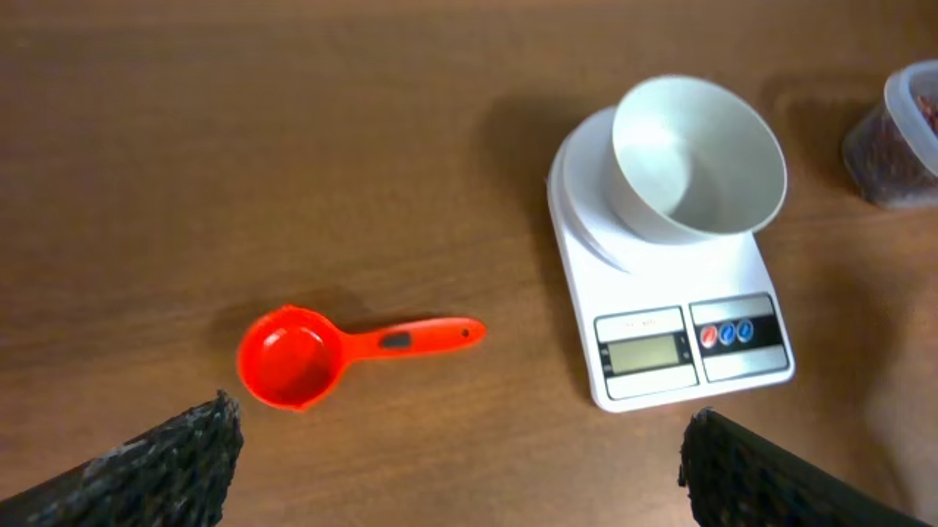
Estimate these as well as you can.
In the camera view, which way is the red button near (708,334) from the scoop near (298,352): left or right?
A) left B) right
B

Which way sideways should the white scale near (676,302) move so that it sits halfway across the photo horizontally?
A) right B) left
B

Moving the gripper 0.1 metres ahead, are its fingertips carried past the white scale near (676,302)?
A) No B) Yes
A

